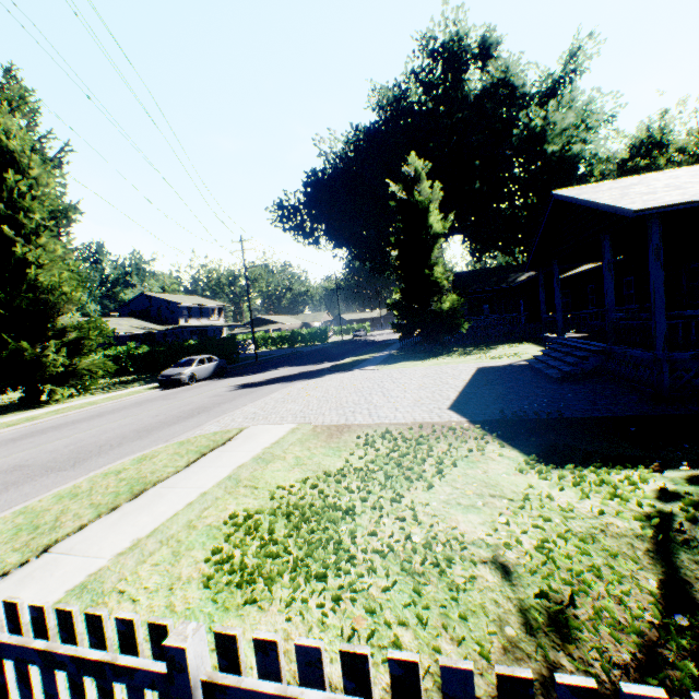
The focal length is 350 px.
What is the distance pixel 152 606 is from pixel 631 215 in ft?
36.8

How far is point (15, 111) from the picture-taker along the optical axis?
1911 cm

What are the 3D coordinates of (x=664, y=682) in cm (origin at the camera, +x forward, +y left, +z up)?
(300, -270, -285)

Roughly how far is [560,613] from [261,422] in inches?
322

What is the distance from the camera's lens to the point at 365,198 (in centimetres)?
4538

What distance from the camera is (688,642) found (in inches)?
125

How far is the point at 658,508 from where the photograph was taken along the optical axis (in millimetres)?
4258

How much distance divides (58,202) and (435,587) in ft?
87.8

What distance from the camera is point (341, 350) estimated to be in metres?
38.5

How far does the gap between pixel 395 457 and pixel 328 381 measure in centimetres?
1001

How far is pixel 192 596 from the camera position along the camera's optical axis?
11.9ft

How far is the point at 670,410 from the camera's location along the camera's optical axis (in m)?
7.63

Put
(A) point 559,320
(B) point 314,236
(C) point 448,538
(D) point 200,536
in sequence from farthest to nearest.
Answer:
(B) point 314,236 > (A) point 559,320 > (D) point 200,536 > (C) point 448,538

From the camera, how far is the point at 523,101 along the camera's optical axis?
43375mm

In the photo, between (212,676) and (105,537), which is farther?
(105,537)

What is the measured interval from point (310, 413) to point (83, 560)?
6.88 metres

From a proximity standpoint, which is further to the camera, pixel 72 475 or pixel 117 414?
pixel 117 414

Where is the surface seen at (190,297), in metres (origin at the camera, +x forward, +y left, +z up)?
(55.62, 25.29, 8.26)

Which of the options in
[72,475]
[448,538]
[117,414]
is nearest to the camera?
[448,538]

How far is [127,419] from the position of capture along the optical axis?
12820 millimetres

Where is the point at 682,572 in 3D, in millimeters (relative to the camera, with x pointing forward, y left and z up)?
(3643, -3466, -2328)

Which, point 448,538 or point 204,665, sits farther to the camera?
point 448,538

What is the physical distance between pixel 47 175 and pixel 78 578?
24092 millimetres
